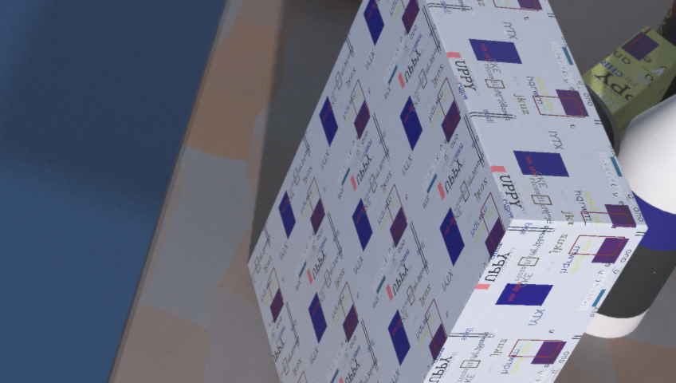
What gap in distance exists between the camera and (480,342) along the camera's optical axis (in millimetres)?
818

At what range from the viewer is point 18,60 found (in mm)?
2045

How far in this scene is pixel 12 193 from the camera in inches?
75.65

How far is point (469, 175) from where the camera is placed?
0.800m

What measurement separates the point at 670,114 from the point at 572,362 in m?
0.135

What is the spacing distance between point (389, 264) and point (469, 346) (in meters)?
0.061

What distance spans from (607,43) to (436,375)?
443 mm

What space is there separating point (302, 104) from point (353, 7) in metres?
0.093

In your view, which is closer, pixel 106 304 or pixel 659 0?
pixel 659 0

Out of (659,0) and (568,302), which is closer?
(568,302)

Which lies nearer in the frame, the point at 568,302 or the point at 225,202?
the point at 568,302

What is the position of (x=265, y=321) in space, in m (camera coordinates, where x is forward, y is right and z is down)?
(0.987, -0.033, 0.060)

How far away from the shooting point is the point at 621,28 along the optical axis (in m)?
1.241

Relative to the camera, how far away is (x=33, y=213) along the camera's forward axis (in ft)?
6.276

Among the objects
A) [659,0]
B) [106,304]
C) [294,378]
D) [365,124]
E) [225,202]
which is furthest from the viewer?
[106,304]

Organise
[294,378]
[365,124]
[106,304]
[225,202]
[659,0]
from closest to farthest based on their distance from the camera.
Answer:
1. [365,124]
2. [294,378]
3. [225,202]
4. [659,0]
5. [106,304]

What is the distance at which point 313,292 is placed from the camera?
935 mm

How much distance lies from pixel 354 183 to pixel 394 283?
5.9cm

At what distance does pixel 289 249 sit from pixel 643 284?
18.2 centimetres

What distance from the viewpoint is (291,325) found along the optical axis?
0.957 meters

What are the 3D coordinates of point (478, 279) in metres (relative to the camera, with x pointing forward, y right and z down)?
(0.789, 0.052, 0.032)

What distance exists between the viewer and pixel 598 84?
1083 mm

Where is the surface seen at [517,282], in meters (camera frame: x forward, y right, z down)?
(0.795, 0.066, 0.033)
